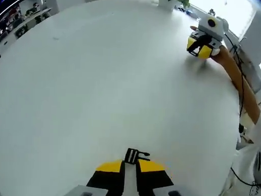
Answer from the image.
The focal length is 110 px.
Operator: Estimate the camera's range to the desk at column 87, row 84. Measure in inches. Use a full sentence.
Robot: The depth of the desk at column 87, row 84 is 6.4 in.
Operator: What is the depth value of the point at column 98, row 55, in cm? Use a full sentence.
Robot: The point at column 98, row 55 is at a depth of 20.1 cm.
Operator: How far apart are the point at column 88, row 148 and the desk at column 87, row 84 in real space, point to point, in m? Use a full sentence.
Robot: The vector from the point at column 88, row 148 to the desk at column 87, row 84 has a length of 0.099 m.
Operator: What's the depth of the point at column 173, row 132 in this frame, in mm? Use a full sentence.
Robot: The point at column 173, row 132 has a depth from the camera of 143 mm.
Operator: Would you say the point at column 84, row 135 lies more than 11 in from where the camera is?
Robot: No
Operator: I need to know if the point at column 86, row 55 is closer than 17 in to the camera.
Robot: Yes
